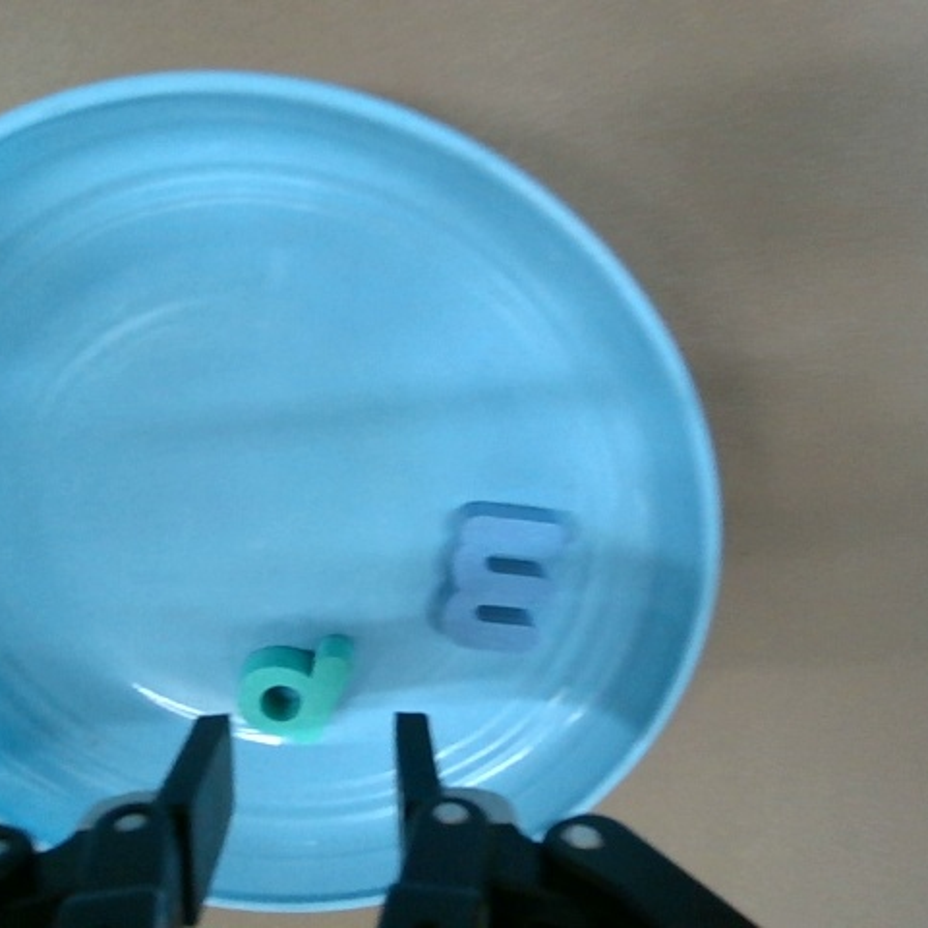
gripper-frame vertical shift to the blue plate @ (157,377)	Up 83 mm.
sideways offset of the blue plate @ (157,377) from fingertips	Left 33 mm.
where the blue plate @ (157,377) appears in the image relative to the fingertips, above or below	Above.
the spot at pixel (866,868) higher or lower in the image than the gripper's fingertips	Lower.
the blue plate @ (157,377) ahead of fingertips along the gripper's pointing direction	5 mm.
